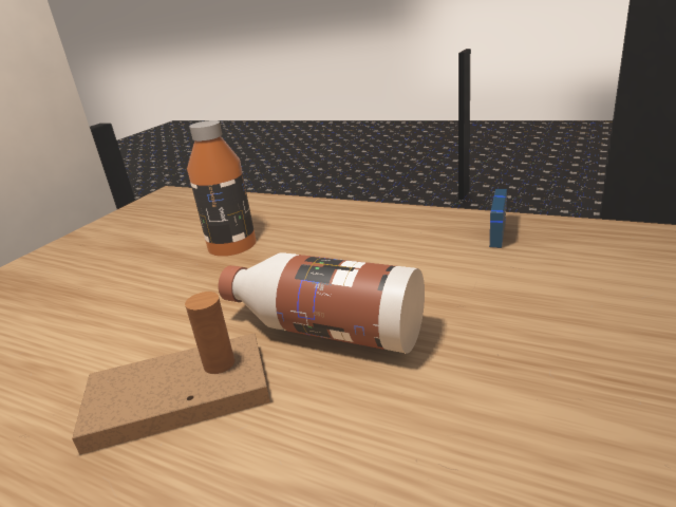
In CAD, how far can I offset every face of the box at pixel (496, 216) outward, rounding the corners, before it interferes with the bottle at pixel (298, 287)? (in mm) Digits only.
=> 140
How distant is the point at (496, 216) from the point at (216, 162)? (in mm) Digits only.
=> 281
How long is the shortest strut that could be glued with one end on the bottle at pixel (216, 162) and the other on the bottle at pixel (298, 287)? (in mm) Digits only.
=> 107
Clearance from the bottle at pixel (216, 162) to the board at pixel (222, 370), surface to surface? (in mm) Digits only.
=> 176
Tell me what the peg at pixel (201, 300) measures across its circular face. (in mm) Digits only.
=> 22
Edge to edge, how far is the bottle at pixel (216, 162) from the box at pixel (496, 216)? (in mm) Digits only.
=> 252
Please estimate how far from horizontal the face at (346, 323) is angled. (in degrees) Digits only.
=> 86
